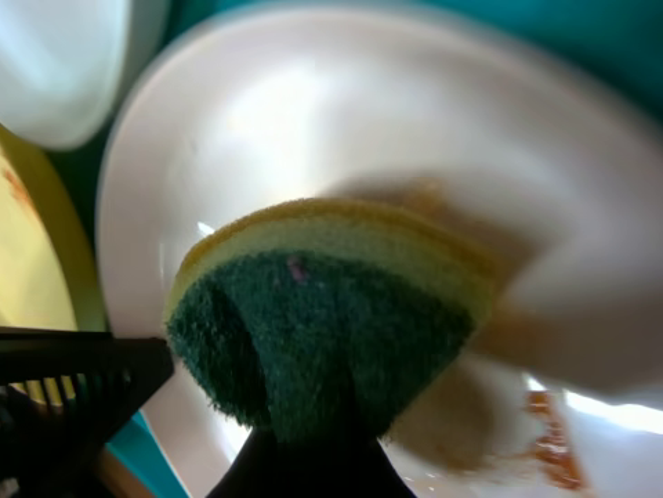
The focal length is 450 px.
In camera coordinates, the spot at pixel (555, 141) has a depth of 78 millimeters.
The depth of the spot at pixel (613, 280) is 80 millimeters.
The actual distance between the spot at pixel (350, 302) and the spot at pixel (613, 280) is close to 47 millimeters.
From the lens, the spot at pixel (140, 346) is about 165 millimeters away.
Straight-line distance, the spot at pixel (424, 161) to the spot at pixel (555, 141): 25 millimeters.
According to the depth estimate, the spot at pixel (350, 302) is 74 millimeters from the camera.
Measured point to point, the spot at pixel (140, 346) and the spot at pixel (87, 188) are 74 millimeters apart.
